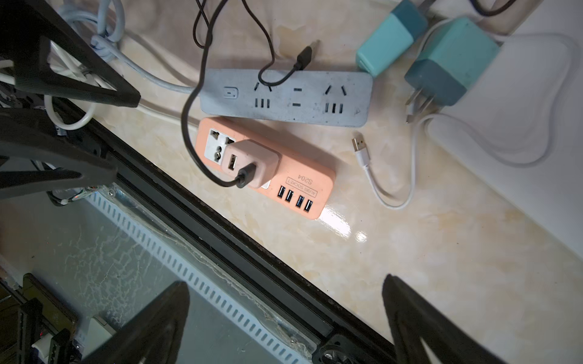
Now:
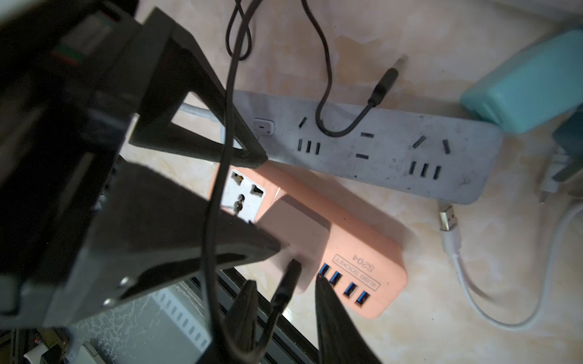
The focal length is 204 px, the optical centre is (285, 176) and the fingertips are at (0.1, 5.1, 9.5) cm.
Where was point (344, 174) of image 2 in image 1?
[287, 119]
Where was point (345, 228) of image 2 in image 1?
[291, 157]
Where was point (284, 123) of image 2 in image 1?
[244, 88]
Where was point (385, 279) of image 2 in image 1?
[320, 187]
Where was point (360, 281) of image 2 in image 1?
[305, 193]
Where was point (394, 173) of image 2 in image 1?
[317, 113]
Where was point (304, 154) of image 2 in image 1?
[260, 108]
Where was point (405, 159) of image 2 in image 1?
[322, 102]
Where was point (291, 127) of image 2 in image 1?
[249, 91]
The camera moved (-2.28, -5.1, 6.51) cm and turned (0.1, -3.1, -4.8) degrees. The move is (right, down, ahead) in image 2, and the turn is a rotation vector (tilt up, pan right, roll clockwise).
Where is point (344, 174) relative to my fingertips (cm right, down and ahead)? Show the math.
Same point in image 1: (287, 119)
Lens distortion: small, but non-square pixels can throw off triangulation
Depth ≈ 13.7 cm
Right of the camera = (x − centre x) × depth / focal length = (344 − 285) × 13.7 / 204 = 4.0 cm
Down from the camera = (y − centre y) × depth / focal length = (174 − 176) × 13.7 / 204 = -0.1 cm
Offset = (right, down, depth) − fingertips = (4.0, -0.1, 13.7) − (0.1, 5.1, 9.5) = (3.9, -5.2, 4.2) cm
Would the fingertips close on that exact spot? no
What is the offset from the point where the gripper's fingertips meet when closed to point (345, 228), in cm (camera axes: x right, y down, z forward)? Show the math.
Same point in image 1: (291, 157)
Lens distortion: small, but non-square pixels can throw off triangulation
Depth ≈ 14.4 cm
Right of the camera ≈ 4.2 cm
Down from the camera ≈ 3.4 cm
Offset = (right, down, depth) − fingertips = (4.2, 3.4, 14.4) − (0.1, 5.1, 9.5) = (4.1, -1.7, 4.9) cm
Would the fingertips close on that exact spot? no
